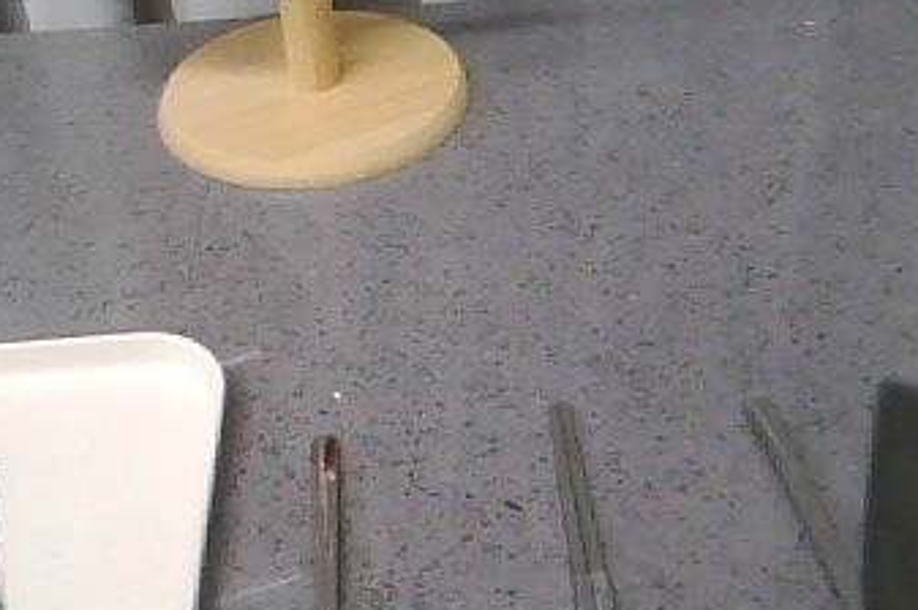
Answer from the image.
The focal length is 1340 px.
- Is the spoon handle at (810, 524) found to the left or right of the fork at (325, 603) in this wrist-cam image?
- right
- In which vertical direction within the image would the gripper move toward the fork at (325, 603)?
- down
